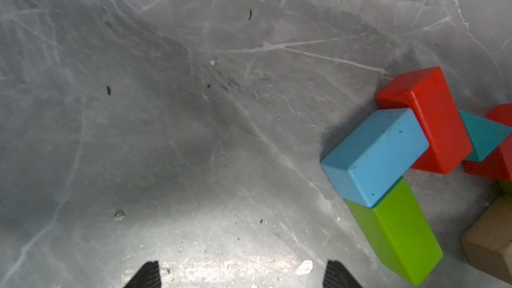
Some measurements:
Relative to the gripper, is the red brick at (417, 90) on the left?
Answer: No
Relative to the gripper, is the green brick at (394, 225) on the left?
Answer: No
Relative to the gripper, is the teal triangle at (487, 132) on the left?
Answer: No
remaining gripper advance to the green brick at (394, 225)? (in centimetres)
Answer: 5.2
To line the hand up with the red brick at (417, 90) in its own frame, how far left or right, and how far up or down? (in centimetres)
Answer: 10.2 right / 3.5 up
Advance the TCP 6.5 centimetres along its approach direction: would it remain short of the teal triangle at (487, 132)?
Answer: Yes
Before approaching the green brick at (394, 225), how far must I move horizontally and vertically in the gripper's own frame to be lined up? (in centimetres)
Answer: 8.6 right / 3.2 down
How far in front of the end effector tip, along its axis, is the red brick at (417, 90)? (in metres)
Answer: 0.089
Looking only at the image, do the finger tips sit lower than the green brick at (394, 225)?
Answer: Yes
